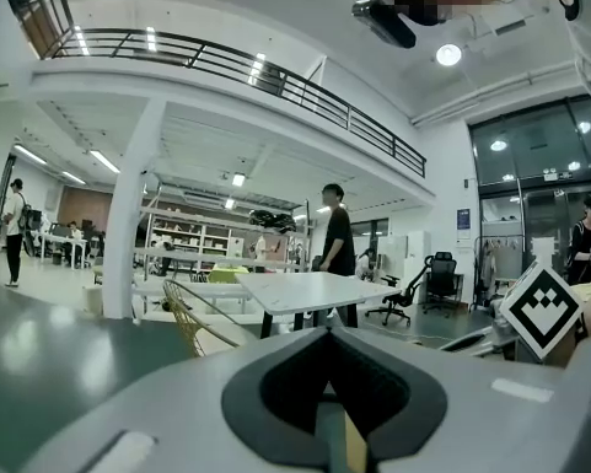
From this vantage point, how far off is the surface at [424, 331]? Reply in plain English.
It's about 1.77m away.
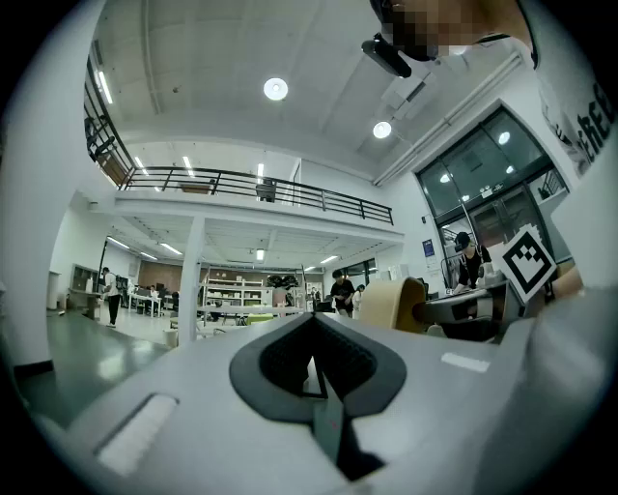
From this vantage point, how far off is the surface at [214, 192]? Reply in plain English.
It's about 2.55m away.
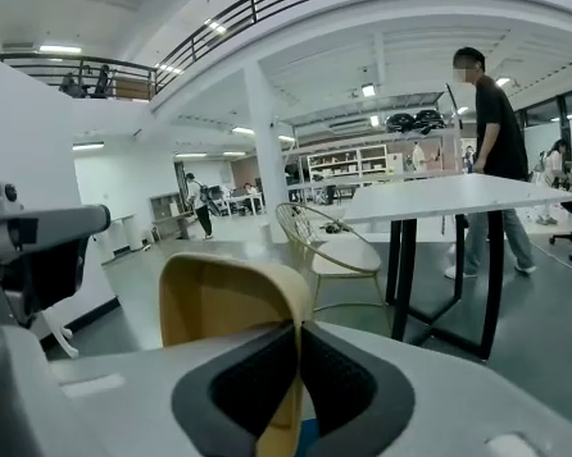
From this vantage point, how far off is the surface at [243, 211]? Reply in plain English.
It's about 5.80m away.
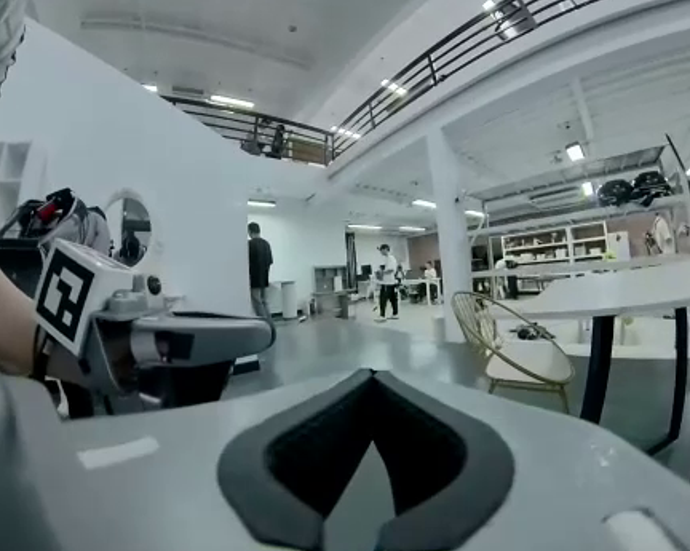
From this vantage point, how far off is the surface at [393, 160]? Reply in plain English.
It's about 2.86m away.
